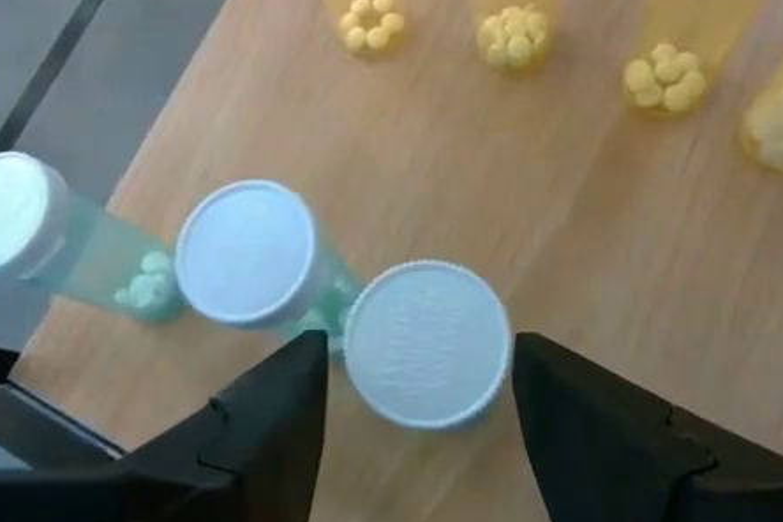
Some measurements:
From the fingertips, the distance to the bottle at 20,230 comes to 8.4 centimetres.
The TCP must translate sideways to align with the smooth white cap at 253,263, by 3.2 centimetres to the left.
To line up on the smooth white cap at 253,263, the camera view shows the gripper should go up.
